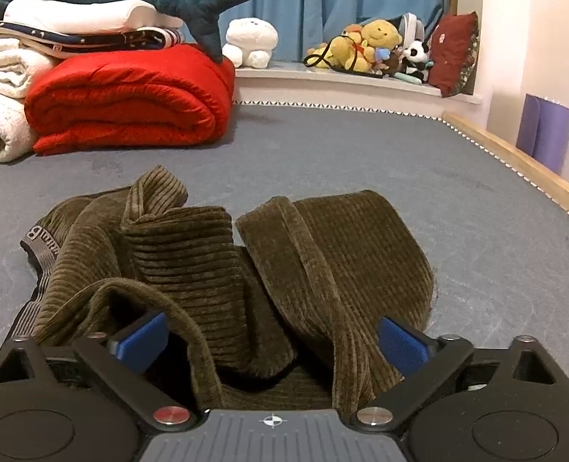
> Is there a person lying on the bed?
No, nobody is lying on the bed.
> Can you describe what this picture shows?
A gripper reaches over a bed with a grey sheet and a crumpled dark brown ribbed cloth on it, with folded bedding and stuffed toys in the background.
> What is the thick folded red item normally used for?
It is bedding, normally used to keep someone warm while they sleep.
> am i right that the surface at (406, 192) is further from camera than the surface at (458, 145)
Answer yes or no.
No.
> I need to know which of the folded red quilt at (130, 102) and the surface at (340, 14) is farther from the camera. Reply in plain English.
I think the surface at (340, 14).
